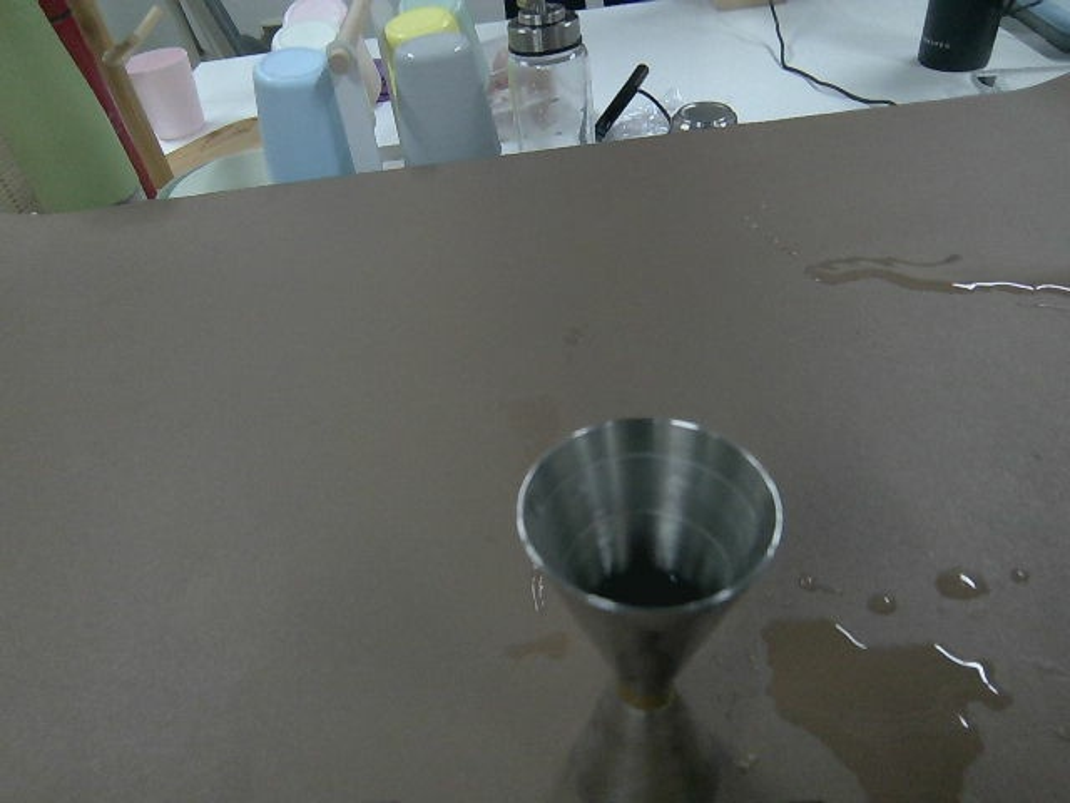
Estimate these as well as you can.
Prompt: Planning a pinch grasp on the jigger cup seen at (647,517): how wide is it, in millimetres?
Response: 45 millimetres.

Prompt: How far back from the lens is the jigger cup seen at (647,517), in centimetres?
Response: 16.7 centimetres.

